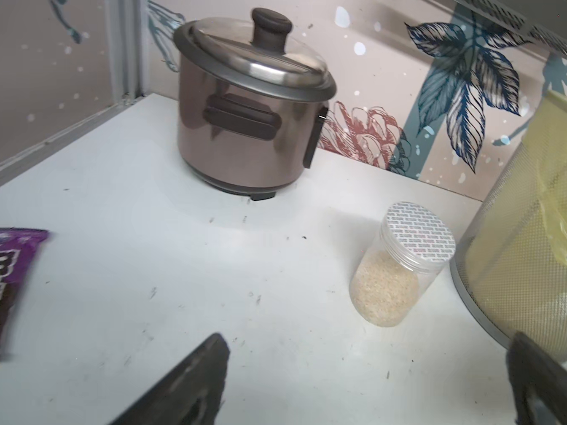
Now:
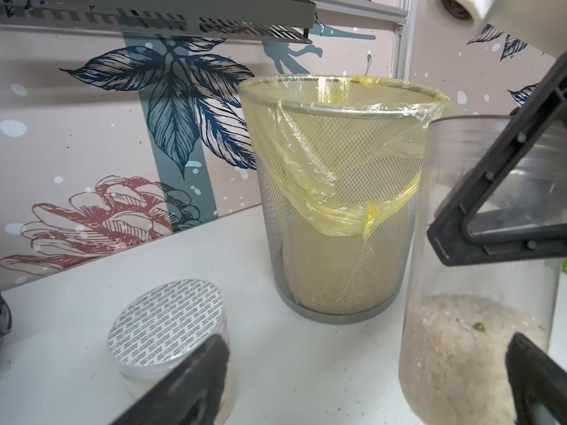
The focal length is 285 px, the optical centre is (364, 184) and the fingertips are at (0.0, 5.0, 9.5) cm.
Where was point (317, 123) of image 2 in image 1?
out of view
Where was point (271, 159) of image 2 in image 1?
[549, 166]
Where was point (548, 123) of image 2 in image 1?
out of view
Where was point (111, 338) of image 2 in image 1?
[388, 215]
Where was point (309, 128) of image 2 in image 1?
out of view
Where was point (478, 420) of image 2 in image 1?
out of view
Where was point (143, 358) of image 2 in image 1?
[406, 242]
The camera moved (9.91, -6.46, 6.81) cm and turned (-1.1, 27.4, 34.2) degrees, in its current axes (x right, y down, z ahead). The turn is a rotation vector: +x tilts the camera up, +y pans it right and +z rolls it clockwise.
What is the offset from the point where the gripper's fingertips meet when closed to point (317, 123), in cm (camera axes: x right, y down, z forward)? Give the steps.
Match in image 1: out of view, so can't triangulate
Estimated depth ≈ 26.2 cm
Right of the camera ≈ -4.4 cm
Down from the camera ≈ -5.3 cm
Offset = (right, down, depth) - fingertips = (-4.4, -5.3, 26.2) - (0.0, 5.0, 9.5) = (-4.4, -10.3, 16.7) cm
Between the fingers? no
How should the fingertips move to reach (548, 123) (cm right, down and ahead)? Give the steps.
Match in image 1: out of view, so can't triangulate
Estimated depth ≈ 9.3 cm
Right of the camera = (x - centre x) * depth / focal length = (548 - 364) * 9.3 / 285 = 6.0 cm
Down from the camera = (y - centre y) * depth / focal length = (123 - 184) * 9.3 / 285 = -2.0 cm
Offset = (right, down, depth) - fingertips = (6.0, -2.0, 9.3) - (0.0, 5.0, 9.5) = (6.0, -7.0, -0.2) cm
Between the fingers? no
